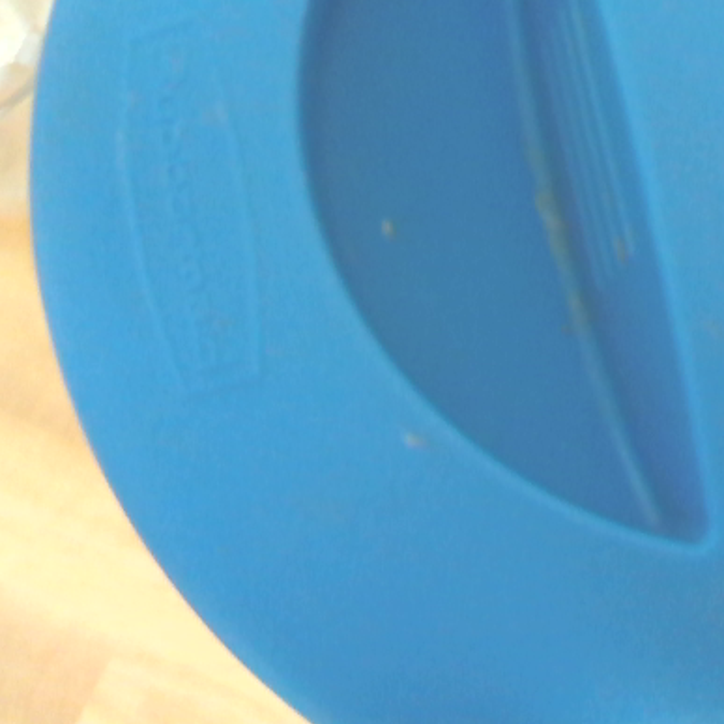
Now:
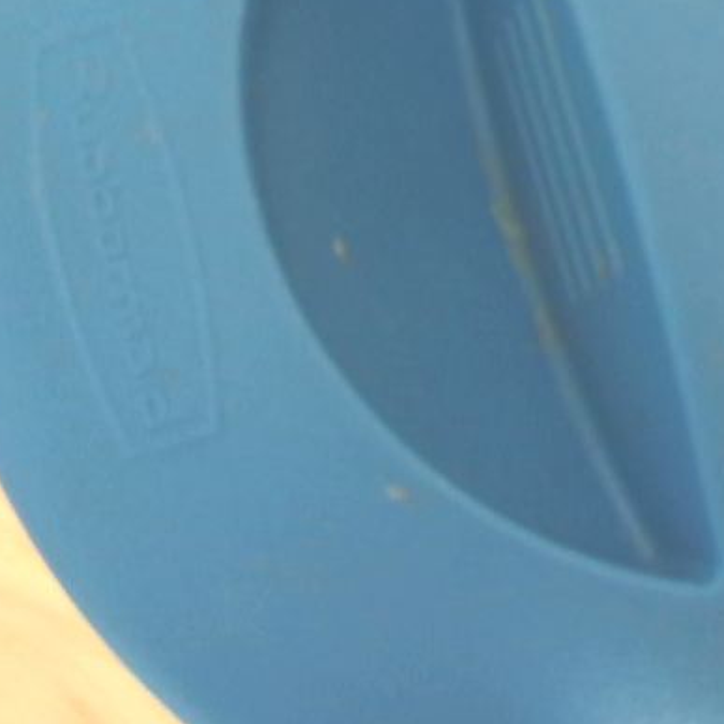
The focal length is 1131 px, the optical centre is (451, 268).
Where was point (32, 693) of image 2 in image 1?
out of view
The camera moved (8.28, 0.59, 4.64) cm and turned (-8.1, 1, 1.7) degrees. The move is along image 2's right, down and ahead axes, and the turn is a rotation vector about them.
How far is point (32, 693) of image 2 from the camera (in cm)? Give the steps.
Same point in image 1: out of view, so can't triangulate
Depth by eye ~ 38.2 cm
